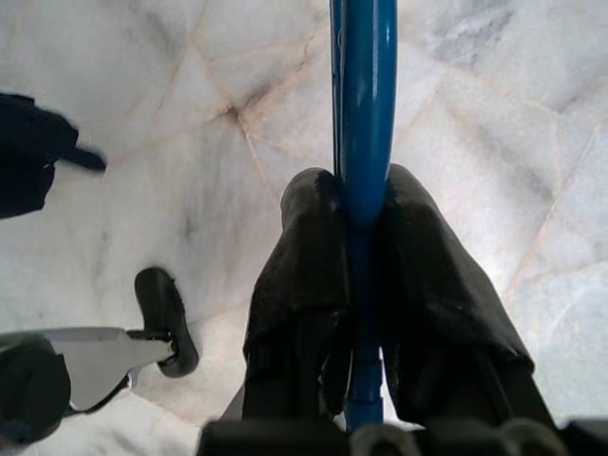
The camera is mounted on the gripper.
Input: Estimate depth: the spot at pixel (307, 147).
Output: Roughly 25.5 inches
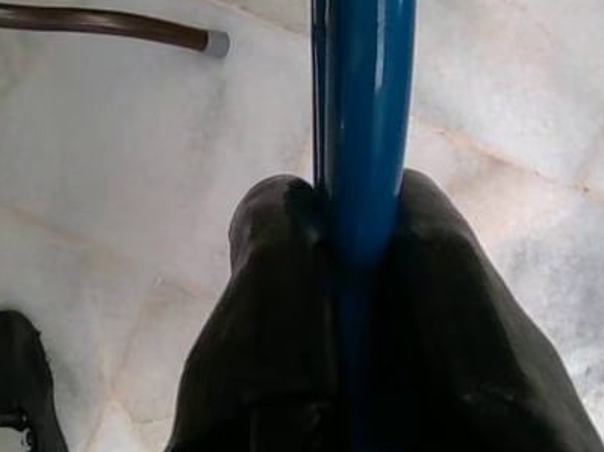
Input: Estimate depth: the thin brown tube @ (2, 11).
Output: Roughly 23.9 inches
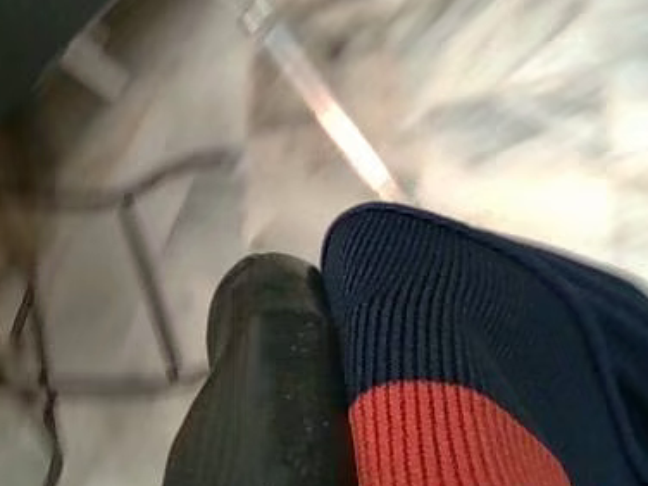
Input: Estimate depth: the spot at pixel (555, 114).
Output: Roughly 38.7 inches
